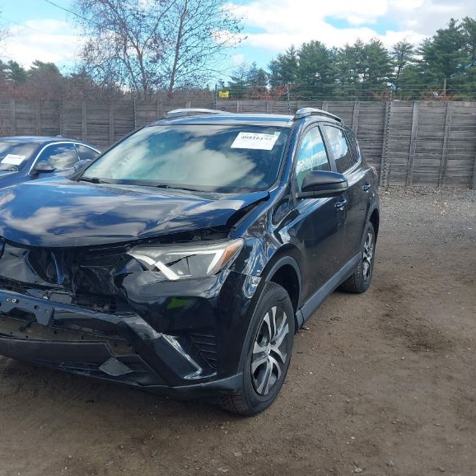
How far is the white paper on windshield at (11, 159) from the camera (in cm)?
762.3
